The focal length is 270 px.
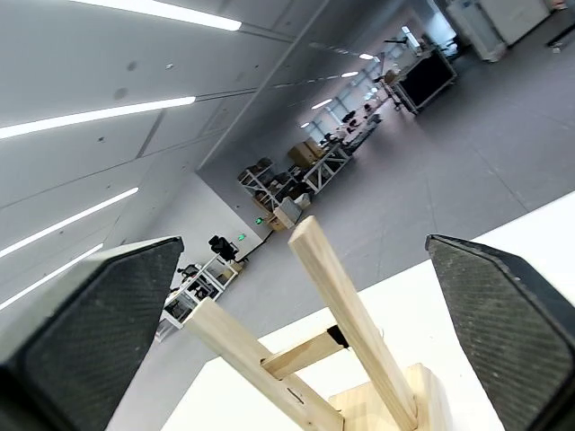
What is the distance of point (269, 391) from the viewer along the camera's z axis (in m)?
0.268

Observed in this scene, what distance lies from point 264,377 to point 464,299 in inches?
9.60

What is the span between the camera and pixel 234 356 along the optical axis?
26.4cm

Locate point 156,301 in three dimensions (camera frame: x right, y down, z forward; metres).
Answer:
(-0.041, 0.021, 0.079)

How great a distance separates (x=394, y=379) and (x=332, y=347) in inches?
2.41

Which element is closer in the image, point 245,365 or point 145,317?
point 145,317

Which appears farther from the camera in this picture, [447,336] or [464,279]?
[447,336]

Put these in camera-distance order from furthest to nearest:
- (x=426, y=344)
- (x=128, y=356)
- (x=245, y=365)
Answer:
(x=426, y=344) → (x=245, y=365) → (x=128, y=356)

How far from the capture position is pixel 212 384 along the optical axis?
2.380 feet

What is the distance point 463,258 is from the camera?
0.076 metres

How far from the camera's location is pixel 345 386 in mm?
386

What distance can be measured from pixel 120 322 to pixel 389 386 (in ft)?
0.814

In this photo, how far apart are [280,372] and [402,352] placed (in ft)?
0.585

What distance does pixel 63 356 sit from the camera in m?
0.047

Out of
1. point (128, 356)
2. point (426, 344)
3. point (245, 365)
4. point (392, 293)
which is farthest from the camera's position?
point (392, 293)

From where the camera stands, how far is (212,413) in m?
0.611

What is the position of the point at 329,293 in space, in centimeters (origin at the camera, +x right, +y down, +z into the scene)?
(2.6, 5.2, 22.1)

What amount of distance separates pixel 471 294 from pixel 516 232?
0.393 meters

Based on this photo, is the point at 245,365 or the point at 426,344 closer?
the point at 245,365

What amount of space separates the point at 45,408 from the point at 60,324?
0.52 inches

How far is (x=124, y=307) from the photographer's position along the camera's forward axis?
0.206ft

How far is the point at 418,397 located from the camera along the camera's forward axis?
293mm

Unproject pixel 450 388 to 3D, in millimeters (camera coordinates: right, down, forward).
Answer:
(158, 164, 282)
